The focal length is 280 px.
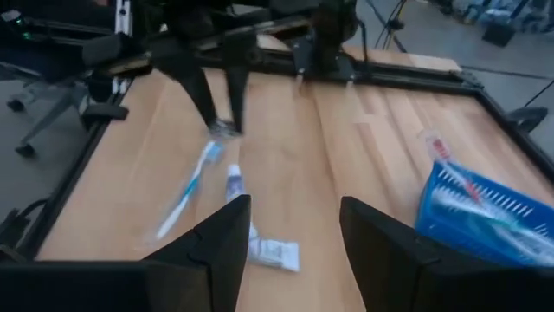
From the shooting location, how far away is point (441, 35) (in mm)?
3269

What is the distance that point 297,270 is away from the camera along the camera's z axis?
0.301 meters

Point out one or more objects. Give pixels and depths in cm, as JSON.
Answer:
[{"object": "blue-and-white toothbrush", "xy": [189, 191], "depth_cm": 35.2}, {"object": "white toothpaste tube", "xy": [234, 187], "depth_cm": 34.8}]

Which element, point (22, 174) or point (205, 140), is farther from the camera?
point (22, 174)

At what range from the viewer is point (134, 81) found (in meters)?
0.494

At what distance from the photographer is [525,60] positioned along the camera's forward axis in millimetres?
3104

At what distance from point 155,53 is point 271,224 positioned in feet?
0.729

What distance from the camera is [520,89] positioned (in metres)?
2.605

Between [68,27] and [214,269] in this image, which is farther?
[68,27]

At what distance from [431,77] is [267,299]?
615 millimetres

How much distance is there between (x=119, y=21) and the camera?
1.519 feet

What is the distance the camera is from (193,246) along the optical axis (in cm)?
6.5

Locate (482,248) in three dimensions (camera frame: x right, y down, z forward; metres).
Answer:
(0.231, 0.100, 0.308)

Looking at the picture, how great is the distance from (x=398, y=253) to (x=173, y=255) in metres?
0.052

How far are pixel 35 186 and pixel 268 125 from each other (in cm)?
124.7

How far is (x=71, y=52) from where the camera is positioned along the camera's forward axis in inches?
20.47

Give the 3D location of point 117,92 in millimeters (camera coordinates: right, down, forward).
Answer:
(-261, -109, 465)

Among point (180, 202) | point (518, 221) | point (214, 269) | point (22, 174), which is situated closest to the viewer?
point (214, 269)
